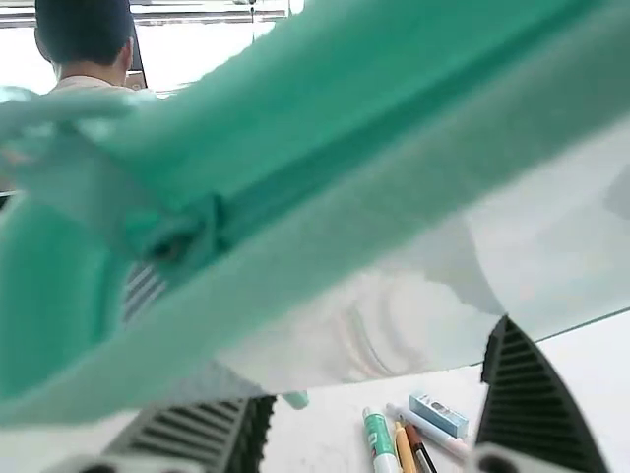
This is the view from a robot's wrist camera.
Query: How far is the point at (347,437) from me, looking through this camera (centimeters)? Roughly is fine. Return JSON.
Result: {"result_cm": 44}
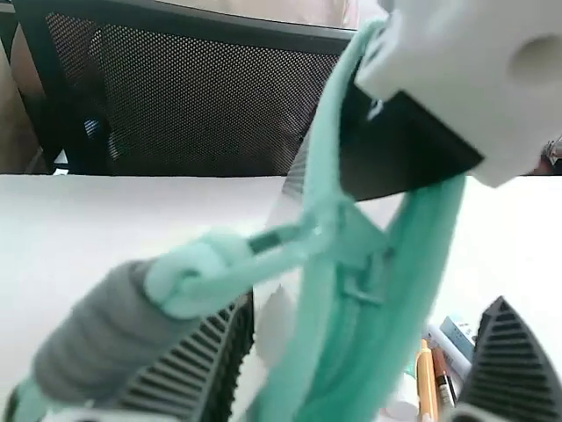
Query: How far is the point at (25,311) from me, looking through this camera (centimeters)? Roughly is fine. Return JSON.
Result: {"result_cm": 30}
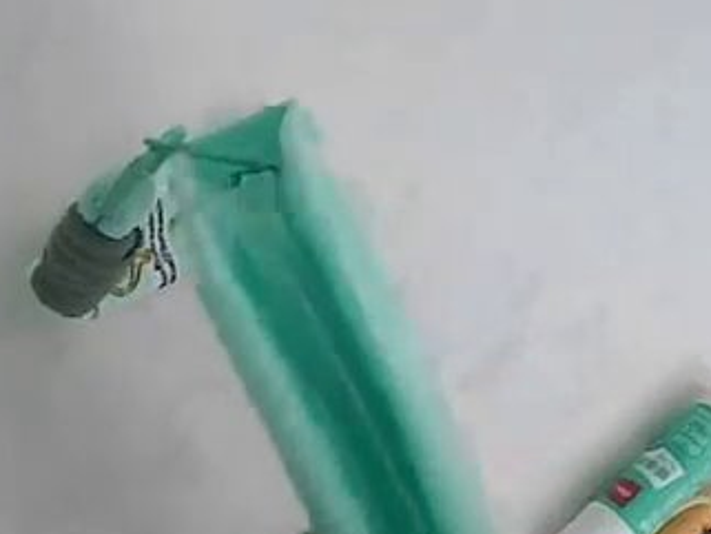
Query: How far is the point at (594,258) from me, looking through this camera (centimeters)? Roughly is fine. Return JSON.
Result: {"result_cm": 33}
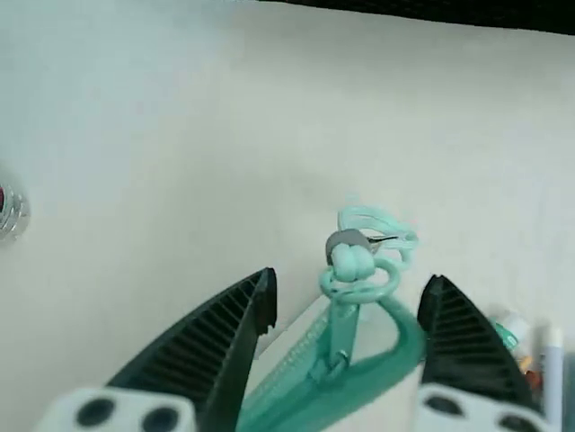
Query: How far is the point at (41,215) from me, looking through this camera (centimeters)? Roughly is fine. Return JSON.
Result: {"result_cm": 39}
